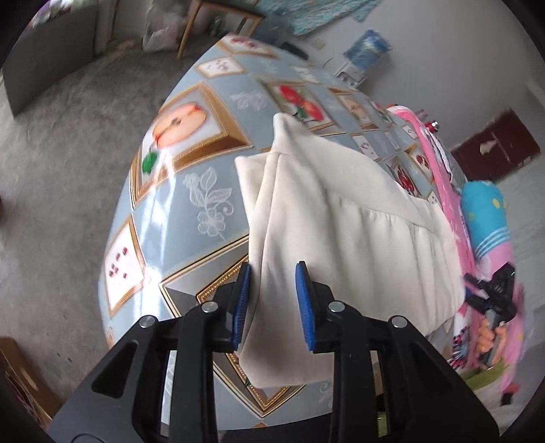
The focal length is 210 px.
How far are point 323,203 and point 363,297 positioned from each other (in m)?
0.091

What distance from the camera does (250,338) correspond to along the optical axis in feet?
0.356

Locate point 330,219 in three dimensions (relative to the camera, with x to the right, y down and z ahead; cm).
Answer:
(4.8, 0.2, 17.5)

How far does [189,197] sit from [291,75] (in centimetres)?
32.8

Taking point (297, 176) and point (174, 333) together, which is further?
point (297, 176)

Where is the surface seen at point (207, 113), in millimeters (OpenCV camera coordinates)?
(-73, -113, 200)

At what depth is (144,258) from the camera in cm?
13.2

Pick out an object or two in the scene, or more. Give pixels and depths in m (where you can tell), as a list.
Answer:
- wooden stool (189, 28)
- cream garment (341, 221): 0.185 m
- blue fruit-print cloth (190, 204): 0.154 m

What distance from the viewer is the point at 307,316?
0.252ft

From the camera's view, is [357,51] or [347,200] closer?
[347,200]

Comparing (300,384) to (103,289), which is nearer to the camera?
(300,384)

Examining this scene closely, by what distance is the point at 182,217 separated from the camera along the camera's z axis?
0.148 metres

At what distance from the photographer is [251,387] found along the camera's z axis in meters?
0.116

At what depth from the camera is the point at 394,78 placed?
149.4 centimetres

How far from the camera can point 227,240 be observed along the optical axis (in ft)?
0.507

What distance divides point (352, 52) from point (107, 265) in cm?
200.3

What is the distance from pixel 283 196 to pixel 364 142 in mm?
293

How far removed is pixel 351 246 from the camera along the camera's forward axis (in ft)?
0.580
